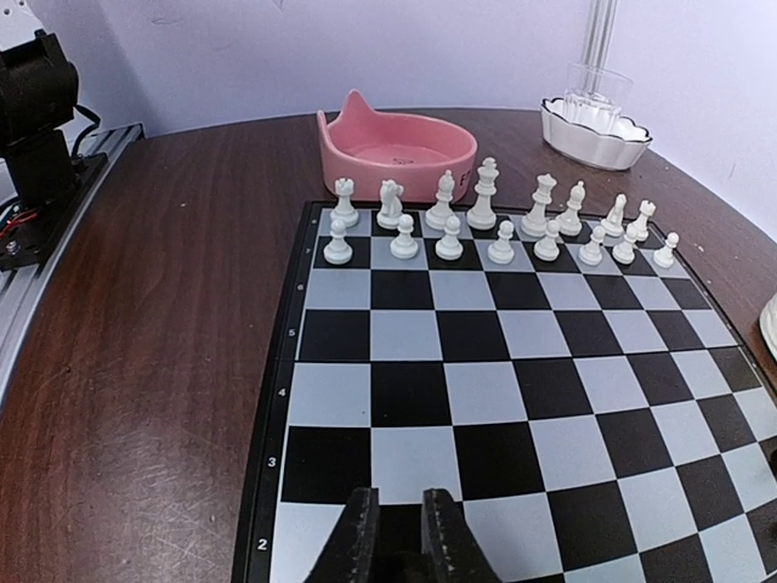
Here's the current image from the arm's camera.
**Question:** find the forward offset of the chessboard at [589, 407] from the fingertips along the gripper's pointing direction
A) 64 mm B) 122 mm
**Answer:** A)

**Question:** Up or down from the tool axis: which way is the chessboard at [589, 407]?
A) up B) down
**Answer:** B)

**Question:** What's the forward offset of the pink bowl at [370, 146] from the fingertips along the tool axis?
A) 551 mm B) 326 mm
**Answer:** B)

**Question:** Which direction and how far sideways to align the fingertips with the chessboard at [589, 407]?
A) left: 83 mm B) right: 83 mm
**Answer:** B)

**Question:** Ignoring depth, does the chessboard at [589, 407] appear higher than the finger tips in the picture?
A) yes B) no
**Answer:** A)

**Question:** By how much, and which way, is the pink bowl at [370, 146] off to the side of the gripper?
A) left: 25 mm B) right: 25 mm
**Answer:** A)

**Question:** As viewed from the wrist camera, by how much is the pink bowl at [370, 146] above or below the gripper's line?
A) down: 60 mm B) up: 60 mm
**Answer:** B)

